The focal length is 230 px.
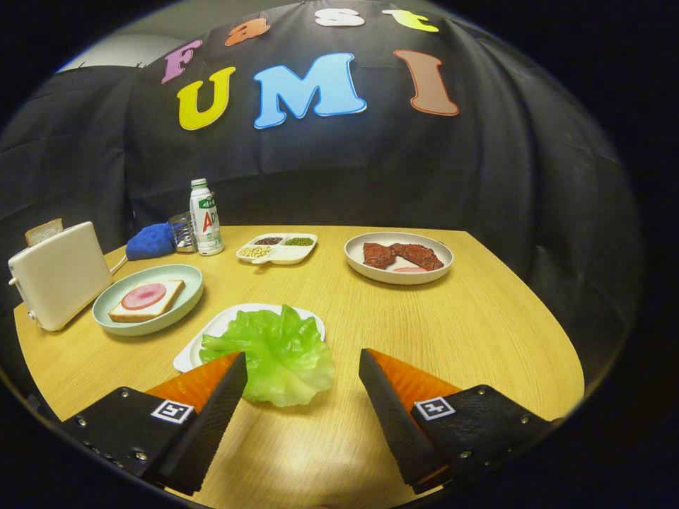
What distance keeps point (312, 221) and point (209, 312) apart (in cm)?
48.7

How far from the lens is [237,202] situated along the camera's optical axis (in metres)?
0.71

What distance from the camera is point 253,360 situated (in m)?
0.14

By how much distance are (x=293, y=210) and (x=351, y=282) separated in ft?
1.36

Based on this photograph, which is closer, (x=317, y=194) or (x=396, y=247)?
(x=396, y=247)

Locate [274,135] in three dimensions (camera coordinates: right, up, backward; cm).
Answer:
(-18.3, 42.1, -59.9)

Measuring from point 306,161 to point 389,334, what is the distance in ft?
1.89

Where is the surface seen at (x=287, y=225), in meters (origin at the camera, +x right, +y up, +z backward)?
(-0.163, 0.105, -0.717)

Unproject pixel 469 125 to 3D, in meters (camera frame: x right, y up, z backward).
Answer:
(0.401, 0.430, -0.490)

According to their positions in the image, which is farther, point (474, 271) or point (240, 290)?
point (474, 271)

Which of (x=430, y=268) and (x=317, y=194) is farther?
(x=317, y=194)

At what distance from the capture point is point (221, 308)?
288 millimetres

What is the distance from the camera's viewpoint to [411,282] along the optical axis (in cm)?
34.8

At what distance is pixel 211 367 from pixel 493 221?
2.495ft

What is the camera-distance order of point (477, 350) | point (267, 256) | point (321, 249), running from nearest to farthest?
1. point (477, 350)
2. point (267, 256)
3. point (321, 249)

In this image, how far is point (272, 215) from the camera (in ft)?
2.34

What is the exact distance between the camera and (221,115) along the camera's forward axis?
595 mm

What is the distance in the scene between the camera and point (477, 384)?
15.5 centimetres

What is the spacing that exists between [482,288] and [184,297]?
0.48 metres

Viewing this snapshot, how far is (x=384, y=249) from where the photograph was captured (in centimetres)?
45.8

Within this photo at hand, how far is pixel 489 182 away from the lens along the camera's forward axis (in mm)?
549

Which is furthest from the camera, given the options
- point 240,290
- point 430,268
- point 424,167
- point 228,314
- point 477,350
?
point 424,167

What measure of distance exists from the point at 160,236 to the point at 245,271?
0.31 meters
